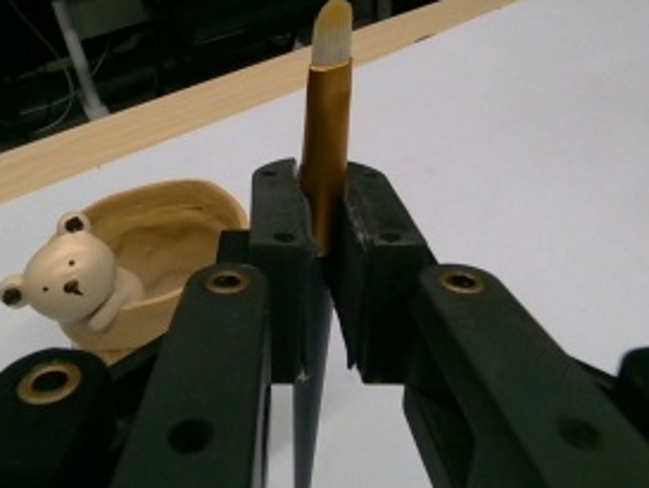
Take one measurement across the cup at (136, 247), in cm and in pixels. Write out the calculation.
Actual size ≈ 8.0 cm
Endpoints: (62, 328), (201, 178)
Apparent size = √((201 − 62)² + (328 − 178)²) = 205 px
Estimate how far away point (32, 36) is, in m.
1.686
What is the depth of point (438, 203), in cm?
30.7
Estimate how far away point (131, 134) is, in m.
0.428
